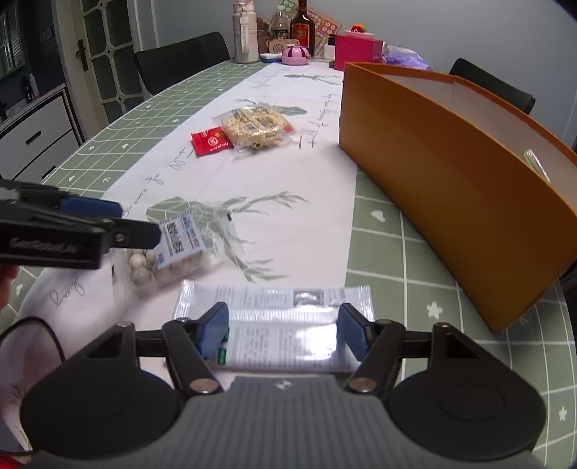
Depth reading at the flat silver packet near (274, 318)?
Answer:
17.2 cm.
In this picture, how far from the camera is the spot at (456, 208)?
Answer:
17.6 cm.
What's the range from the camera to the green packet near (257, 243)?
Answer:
Not visible.
